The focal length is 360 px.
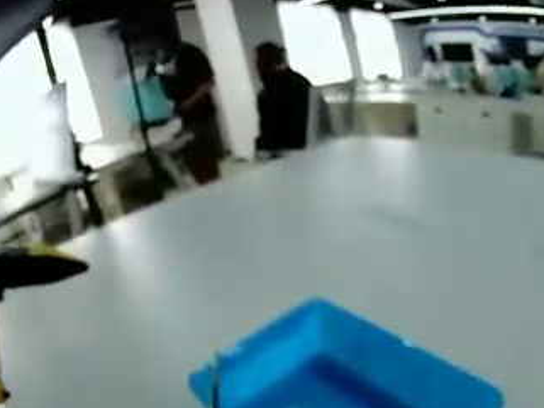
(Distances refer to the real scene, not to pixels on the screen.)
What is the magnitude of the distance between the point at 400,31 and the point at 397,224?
6515 mm

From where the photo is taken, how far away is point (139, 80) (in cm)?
187.0

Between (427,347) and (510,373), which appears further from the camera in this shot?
(427,347)

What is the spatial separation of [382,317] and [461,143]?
246.4 centimetres

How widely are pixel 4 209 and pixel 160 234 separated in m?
0.447

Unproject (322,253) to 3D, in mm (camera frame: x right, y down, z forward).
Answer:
(68, 63, 470)

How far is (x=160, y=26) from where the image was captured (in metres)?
1.688

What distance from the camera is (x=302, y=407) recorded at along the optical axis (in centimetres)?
23.3

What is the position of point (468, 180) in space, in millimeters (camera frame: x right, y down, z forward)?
(416, -65, 679)

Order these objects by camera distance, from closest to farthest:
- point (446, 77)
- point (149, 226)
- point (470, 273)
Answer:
point (470, 273), point (149, 226), point (446, 77)

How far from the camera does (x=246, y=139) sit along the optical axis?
415.2 cm

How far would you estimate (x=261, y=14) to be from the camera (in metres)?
3.760

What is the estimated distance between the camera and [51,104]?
76.9 centimetres

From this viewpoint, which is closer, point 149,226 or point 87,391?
point 87,391

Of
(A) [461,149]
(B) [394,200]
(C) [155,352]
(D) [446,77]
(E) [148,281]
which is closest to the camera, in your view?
(C) [155,352]

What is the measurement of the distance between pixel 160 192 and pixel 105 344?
1.861 meters

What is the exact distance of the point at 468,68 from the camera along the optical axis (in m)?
4.431

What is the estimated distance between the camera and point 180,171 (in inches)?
95.52

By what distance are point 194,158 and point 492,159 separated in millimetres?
2029

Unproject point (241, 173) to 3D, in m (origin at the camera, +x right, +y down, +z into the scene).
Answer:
(-0.080, -0.082, 0.962)

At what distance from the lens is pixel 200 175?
2565 millimetres

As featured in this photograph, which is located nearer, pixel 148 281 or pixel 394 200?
pixel 148 281

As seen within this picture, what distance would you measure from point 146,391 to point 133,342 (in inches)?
3.21
